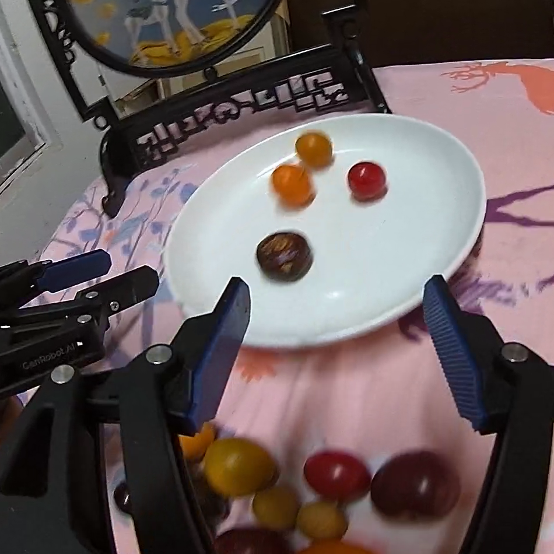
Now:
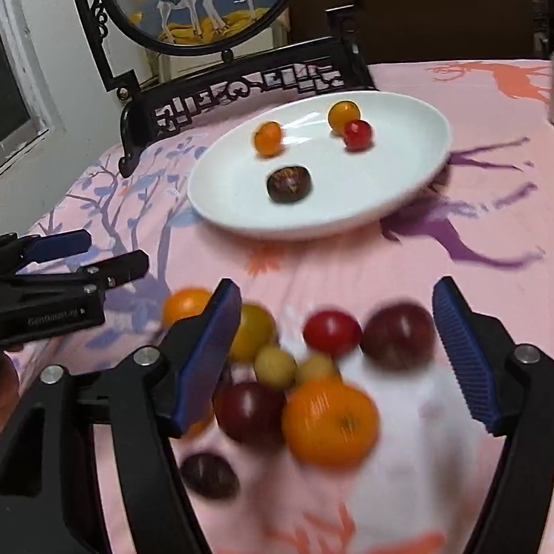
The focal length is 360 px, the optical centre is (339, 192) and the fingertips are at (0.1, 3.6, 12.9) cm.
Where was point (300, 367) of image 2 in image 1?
[302, 509]
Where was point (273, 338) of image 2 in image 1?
[270, 475]
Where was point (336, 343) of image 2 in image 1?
[343, 490]
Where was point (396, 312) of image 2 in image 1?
[412, 467]
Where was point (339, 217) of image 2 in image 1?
[345, 317]
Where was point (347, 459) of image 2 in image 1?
out of view
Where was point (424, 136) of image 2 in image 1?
[449, 182]
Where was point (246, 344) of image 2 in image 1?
[241, 486]
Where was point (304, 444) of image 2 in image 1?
out of view
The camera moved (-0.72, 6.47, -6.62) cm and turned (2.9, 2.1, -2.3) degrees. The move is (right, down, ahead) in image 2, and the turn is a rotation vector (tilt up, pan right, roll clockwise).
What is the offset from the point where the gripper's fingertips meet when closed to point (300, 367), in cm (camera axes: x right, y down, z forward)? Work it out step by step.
Match in image 1: (302, 509)
Lens distortion: too large to triangulate
Depth ≈ 17.5 cm
Right of the camera ≈ -2.1 cm
Down from the camera ≈ 9.3 cm
Offset = (right, down, depth) − fingertips = (-2.1, 9.3, 17.5) − (0.1, 3.6, 12.9) = (-2.2, 5.7, 4.6) cm
Between the fingers? no
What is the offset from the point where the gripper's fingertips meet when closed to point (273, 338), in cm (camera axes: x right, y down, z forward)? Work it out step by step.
Match in image 1: (270, 475)
Lens distortion: too large to triangulate
Depth ≈ 19.4 cm
Right of the camera ≈ -3.8 cm
Down from the camera ≈ 8.5 cm
Offset = (right, down, depth) − fingertips = (-3.8, 8.5, 19.4) − (0.1, 3.6, 12.9) = (-3.9, 4.9, 6.5) cm
Between the fingers? no
